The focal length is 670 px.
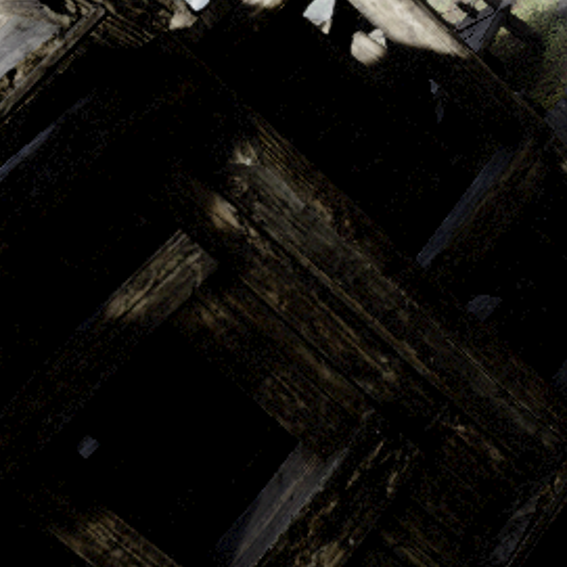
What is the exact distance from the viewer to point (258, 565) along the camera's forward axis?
117 inches

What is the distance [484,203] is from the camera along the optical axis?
587 centimetres

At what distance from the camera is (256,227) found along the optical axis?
9.88 ft

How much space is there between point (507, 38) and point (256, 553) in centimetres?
2228

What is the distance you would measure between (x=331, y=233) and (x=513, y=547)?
170 cm

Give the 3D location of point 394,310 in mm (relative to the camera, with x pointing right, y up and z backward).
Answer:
(522, -115, -3099)

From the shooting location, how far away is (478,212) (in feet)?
19.2

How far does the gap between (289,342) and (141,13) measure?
4.99 ft

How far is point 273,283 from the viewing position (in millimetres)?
3032

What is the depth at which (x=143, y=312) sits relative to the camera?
283cm

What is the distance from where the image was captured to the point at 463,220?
583cm

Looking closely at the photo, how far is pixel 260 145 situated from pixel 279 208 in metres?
0.29

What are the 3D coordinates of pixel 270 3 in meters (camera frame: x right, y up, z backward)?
(-0.09, 2.31, -5.34)

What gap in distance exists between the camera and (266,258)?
3.02 metres

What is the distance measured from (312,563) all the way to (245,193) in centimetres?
165

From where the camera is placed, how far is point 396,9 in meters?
5.67

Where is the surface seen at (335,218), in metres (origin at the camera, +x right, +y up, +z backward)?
(0.24, 0.30, -3.01)
